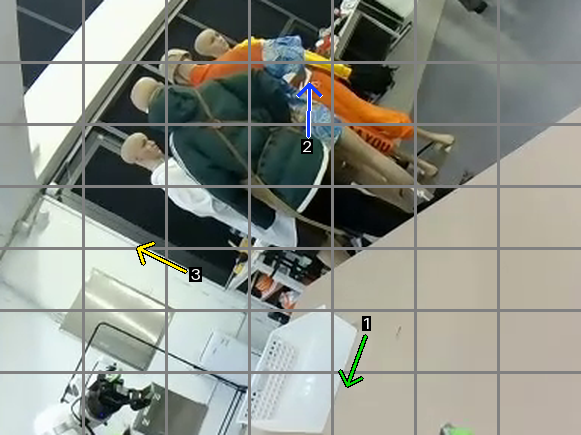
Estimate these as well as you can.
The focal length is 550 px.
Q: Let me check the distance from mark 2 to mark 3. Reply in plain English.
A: 230 centimeters or so.
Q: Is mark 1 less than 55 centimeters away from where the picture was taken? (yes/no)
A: No.
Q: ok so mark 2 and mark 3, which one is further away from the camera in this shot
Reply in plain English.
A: Mark 3 is further away.
